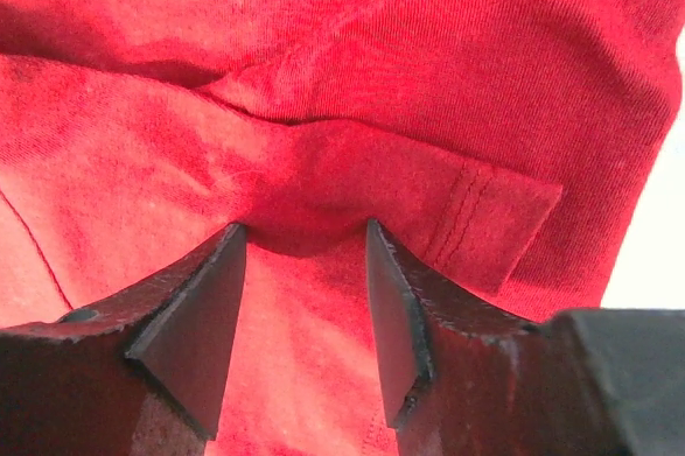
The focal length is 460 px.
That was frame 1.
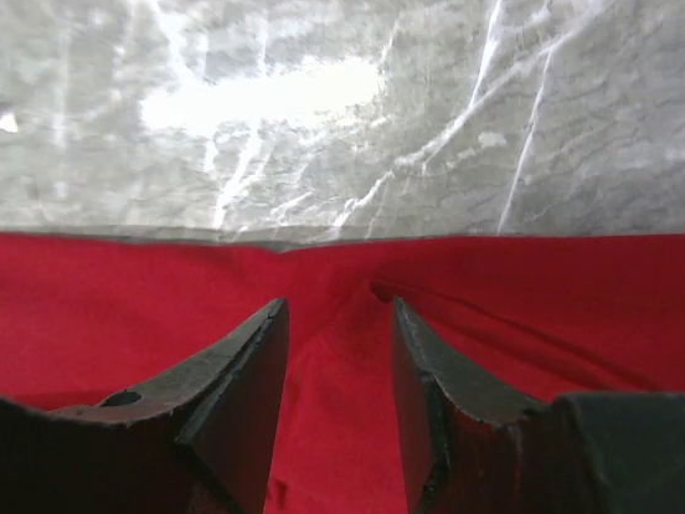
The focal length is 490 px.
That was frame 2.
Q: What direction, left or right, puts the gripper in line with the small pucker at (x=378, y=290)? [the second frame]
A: Right!
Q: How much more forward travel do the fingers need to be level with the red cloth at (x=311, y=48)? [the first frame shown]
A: 0.023 meters or so.
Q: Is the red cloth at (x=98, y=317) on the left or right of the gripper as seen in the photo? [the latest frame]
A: Confirmed: left.
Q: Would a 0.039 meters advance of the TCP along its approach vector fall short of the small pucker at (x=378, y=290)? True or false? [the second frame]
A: False
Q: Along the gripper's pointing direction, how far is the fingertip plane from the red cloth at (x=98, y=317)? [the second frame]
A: About 0.037 meters.
